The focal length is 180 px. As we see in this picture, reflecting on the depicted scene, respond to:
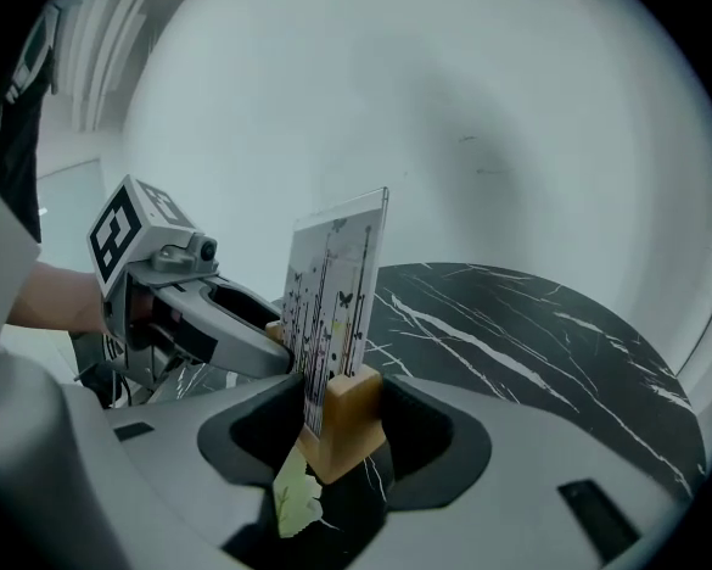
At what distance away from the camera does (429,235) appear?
17.28 inches

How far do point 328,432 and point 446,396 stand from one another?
2.79 inches

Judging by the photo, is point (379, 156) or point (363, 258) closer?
point (363, 258)

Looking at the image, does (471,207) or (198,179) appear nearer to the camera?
(471,207)

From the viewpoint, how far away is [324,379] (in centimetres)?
10.1

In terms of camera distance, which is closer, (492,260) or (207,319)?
(207,319)

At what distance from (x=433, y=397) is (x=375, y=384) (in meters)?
0.035

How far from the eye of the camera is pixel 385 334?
268mm

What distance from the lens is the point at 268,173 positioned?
1.597ft

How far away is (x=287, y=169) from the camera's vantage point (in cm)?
46.8

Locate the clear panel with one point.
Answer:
[334, 285]

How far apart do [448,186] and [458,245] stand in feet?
0.461

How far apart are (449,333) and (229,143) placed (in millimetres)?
835

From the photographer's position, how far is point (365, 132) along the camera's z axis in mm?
373

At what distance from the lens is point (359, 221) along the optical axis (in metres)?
0.103

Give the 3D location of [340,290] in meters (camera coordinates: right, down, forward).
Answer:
(-0.009, 0.003, 0.105)

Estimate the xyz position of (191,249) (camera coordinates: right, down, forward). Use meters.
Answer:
(-0.135, -0.031, 0.119)

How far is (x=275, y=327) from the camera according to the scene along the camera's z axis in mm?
126
